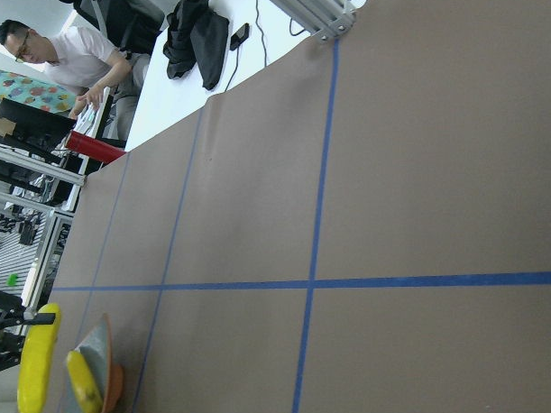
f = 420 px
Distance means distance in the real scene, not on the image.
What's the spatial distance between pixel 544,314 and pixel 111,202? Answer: About 0.96 m.
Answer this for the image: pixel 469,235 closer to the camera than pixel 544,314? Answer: No.
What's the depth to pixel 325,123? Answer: About 0.55 m.
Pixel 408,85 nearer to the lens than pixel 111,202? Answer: Yes.
